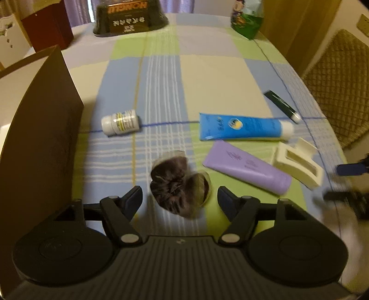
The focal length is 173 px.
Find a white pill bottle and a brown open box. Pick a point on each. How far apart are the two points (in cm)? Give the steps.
White pill bottle: pixel (119, 121), depth ≈ 20.3 cm
Brown open box: pixel (43, 120), depth ≈ 12.8 cm
Gap in the image plane ≈ 6.0 cm
Depth gap = 20.3 - 12.8 = 7.5 cm
Distance = √(gap in the image plane² + depth gap²) = √(6.0² + 7.5²) = 9.6 cm
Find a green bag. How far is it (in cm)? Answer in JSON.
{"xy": [248, 20], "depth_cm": 34.4}
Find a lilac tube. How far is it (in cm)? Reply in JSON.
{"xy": [248, 170], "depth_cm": 18.7}
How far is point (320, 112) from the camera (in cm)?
28.3
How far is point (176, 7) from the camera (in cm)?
103.7
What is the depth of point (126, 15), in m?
0.32
